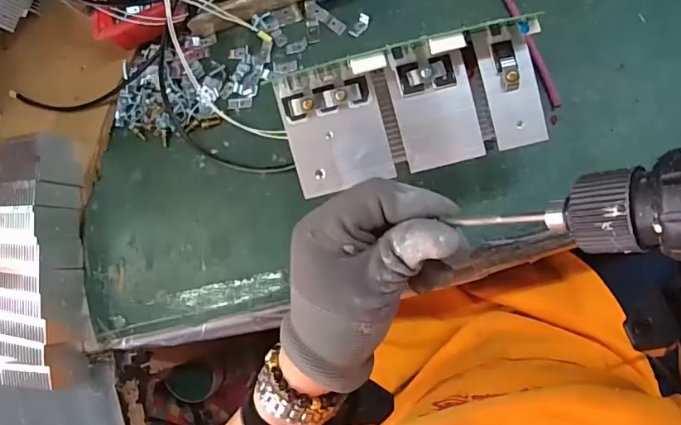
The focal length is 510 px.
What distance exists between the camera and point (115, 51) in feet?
1.688

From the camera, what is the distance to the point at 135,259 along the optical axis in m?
0.490

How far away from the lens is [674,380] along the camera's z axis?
0.912 ft

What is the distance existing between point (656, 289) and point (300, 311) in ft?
0.694

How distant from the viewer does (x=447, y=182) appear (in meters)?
0.440

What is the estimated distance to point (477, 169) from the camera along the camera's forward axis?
0.436m

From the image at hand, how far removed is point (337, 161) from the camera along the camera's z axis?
35.9 centimetres

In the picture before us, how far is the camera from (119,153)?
1.673ft

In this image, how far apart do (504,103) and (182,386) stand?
664mm

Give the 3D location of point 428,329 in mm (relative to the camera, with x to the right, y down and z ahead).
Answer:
(104, 137, 580)

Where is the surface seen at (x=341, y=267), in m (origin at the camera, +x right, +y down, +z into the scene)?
(0.001, 0.028, 0.261)

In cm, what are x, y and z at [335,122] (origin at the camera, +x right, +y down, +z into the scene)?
(-0.3, -6.4, 35.4)

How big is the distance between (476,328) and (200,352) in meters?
0.403

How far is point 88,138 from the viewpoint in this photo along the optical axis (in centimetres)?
51.4

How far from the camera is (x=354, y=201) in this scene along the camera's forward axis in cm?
26.1

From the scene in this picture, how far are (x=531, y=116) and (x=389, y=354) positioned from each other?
32.8 cm
